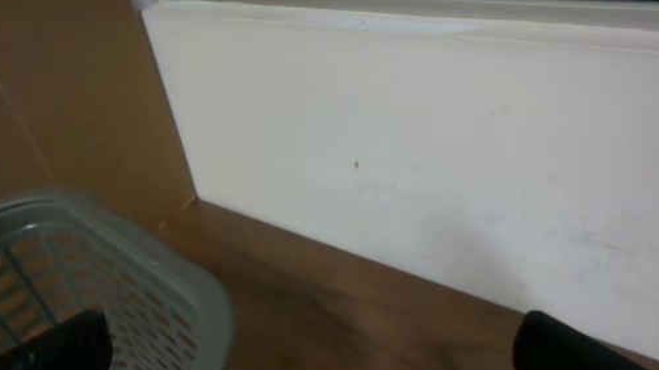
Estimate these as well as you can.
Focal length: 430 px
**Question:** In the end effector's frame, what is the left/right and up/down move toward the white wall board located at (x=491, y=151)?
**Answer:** 19.9 cm to the right; 10.0 cm down

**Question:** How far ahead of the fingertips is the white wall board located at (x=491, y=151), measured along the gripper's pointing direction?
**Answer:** 36.3 cm

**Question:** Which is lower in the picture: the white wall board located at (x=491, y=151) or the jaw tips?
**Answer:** the jaw tips

